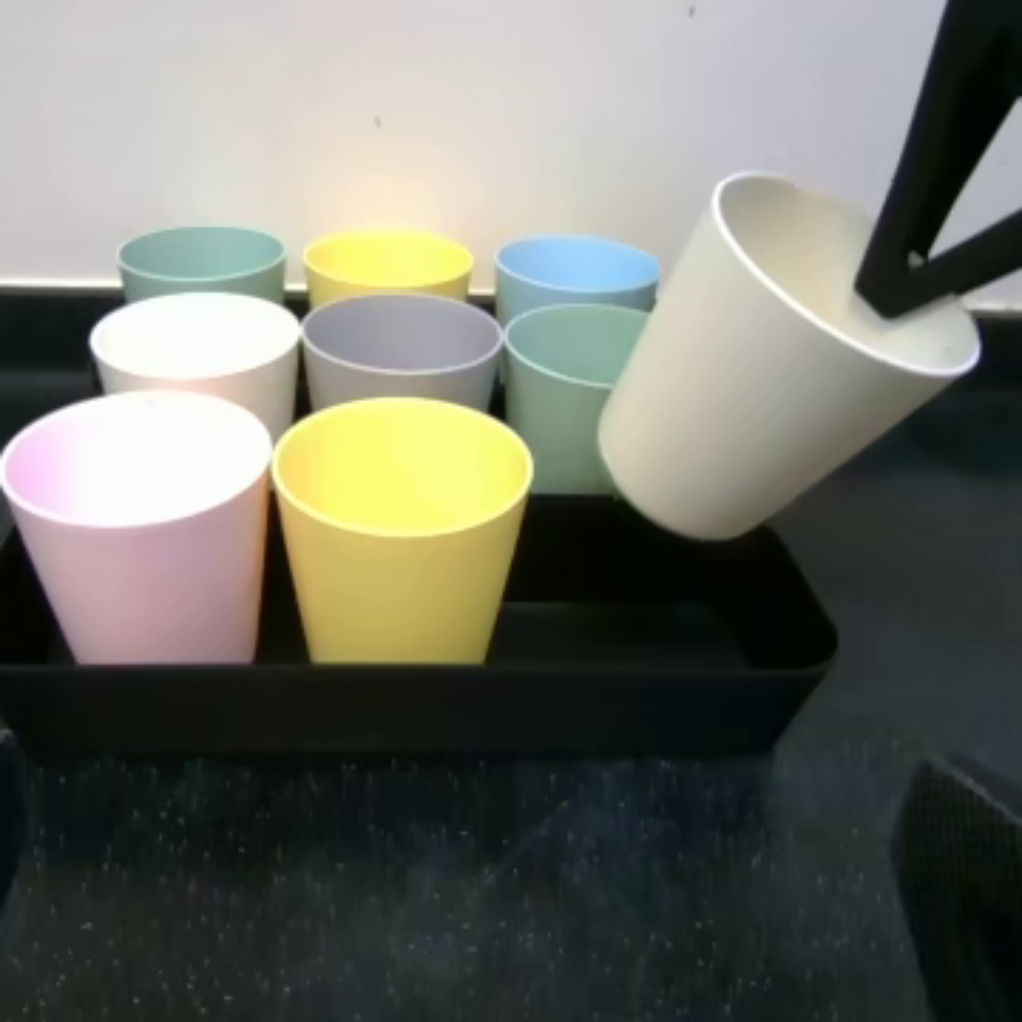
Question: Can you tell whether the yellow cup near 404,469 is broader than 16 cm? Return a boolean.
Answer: False

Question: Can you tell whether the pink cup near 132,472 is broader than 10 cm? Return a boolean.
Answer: False

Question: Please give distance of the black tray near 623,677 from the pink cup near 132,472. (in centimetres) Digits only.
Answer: 16.0

